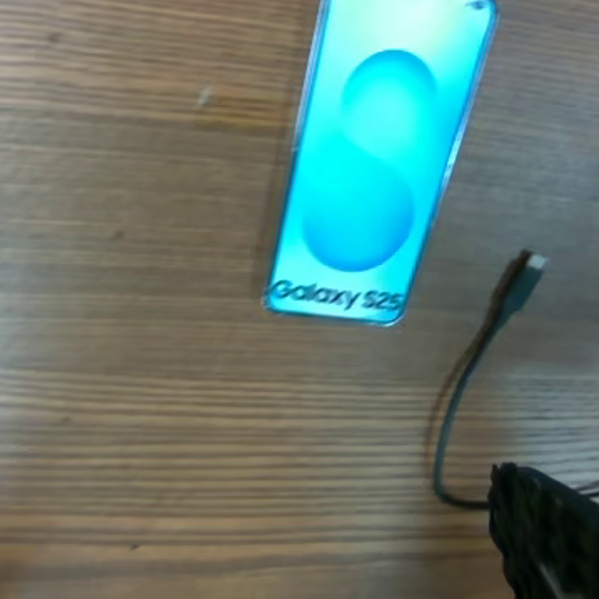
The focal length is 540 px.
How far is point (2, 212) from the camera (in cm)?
22.8
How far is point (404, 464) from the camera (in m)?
0.321
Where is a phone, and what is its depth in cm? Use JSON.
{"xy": [399, 50], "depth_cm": 21.5}
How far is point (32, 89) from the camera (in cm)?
21.0
